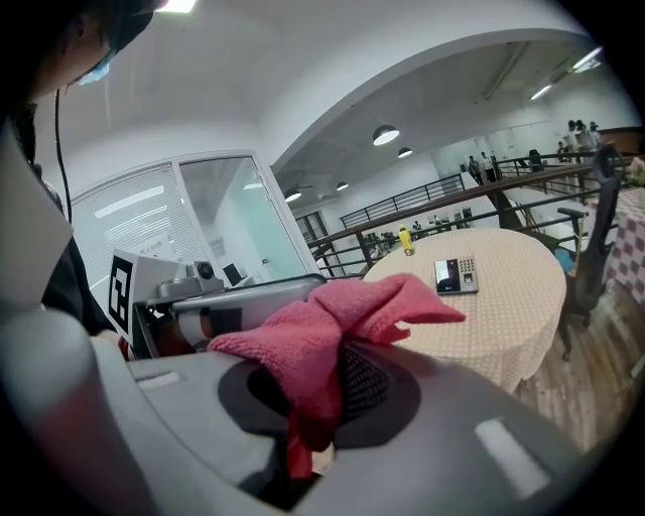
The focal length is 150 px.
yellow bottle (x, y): (405, 239)
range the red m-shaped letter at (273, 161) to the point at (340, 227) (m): Not in the image
